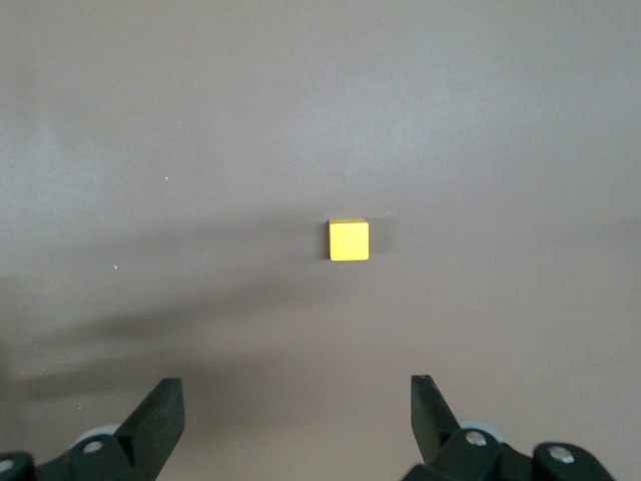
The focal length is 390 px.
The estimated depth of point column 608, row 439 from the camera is 24.2 inches.
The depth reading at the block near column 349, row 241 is 20.2 inches.
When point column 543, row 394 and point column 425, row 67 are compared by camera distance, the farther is point column 543, row 394.
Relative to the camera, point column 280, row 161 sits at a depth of 21.1 inches.
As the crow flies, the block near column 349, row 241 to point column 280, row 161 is 5.7 inches.
